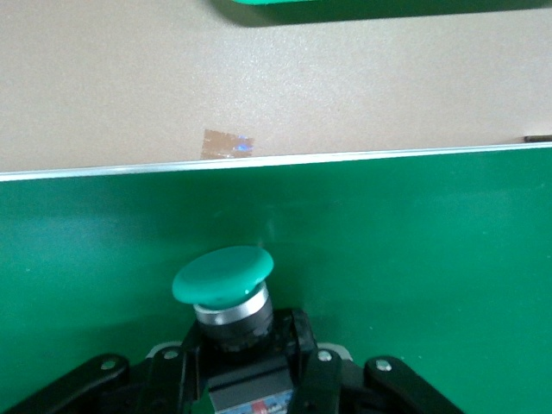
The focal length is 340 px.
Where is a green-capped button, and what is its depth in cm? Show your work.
Pixel: (222, 276)
Edge pixels: (173, 293), (273, 264)
Size in pixels = √((273 - 173)² + (293 - 264)²) = 104 px
Real size ≈ 3.9 cm
Depth = focal length · real size / size in pixels = 340 · 3.9 / 104 = 12.8 cm
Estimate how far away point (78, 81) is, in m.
0.186
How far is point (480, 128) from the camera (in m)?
0.209
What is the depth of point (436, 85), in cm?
20.1
